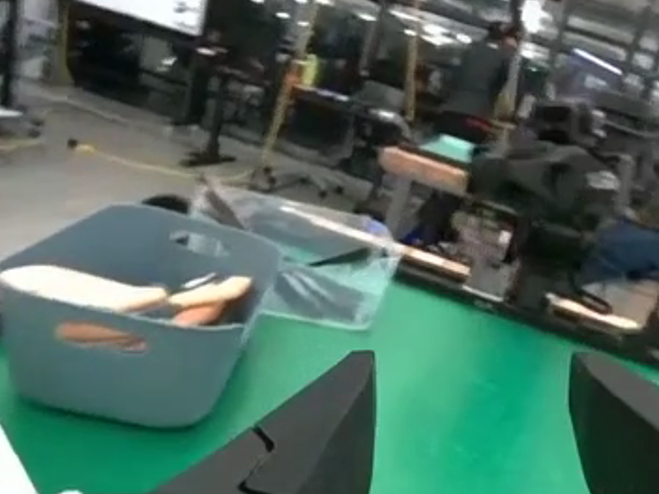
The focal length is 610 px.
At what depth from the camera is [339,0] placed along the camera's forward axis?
185.08 inches

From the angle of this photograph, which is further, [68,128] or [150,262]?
[68,128]

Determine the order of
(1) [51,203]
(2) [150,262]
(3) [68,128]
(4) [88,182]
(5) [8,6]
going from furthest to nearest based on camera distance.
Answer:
1. (3) [68,128]
2. (5) [8,6]
3. (4) [88,182]
4. (1) [51,203]
5. (2) [150,262]

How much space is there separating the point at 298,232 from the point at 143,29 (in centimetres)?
496.7

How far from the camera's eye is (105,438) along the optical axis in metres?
0.366

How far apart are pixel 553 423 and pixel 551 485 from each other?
97 mm

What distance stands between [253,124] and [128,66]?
1250 millimetres

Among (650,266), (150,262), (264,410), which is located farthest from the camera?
(650,266)

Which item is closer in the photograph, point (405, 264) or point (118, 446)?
point (118, 446)

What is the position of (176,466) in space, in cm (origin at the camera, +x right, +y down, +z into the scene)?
(-8.5, 12.5, 35.5)

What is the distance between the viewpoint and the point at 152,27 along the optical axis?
5.175m

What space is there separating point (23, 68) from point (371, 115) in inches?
100.15

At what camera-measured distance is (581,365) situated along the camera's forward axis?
9.6 centimetres

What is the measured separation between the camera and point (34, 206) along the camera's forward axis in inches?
124.88

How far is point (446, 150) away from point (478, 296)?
5.721 ft

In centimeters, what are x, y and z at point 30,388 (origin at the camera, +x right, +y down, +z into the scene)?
(-16.7, 8.1, 36.7)

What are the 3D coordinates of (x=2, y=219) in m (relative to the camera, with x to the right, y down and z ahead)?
(-1.420, -0.114, 2.902)

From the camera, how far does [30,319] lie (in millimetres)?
346

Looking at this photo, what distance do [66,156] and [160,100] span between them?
1469 millimetres

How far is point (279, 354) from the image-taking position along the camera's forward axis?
1.673 ft

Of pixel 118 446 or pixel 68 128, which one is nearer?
pixel 118 446

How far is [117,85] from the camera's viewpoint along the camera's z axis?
17.953ft

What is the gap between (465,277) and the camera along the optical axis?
80.6 cm
